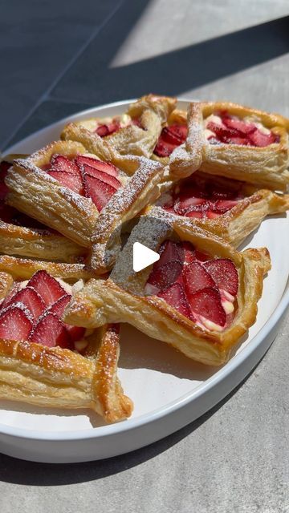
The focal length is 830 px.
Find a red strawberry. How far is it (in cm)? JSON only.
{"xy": [59, 313], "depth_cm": 50.1}
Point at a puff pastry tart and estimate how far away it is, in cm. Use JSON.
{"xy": [179, 291], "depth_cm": 50.3}
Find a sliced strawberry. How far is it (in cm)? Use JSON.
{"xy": [97, 164], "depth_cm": 58.3}
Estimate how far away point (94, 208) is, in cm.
54.6
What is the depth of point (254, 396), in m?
0.50
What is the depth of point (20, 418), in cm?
46.6
